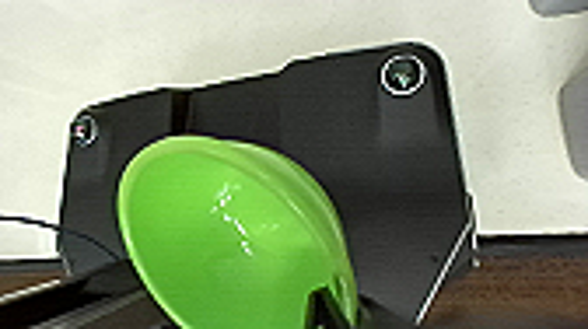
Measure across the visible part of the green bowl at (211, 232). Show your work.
Physical size ~ 10.2 cm
Edges: (124, 232), (341, 232)
Apparent size = 341 - 124 = 217 px
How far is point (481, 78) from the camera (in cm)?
65.1
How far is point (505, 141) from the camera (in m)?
0.630
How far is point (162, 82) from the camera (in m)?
0.875
